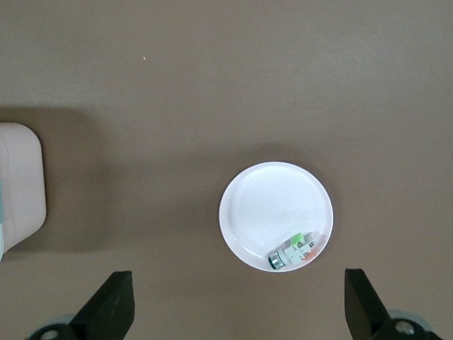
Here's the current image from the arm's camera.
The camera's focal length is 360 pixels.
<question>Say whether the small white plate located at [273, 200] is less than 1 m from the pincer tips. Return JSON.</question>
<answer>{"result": true}</answer>
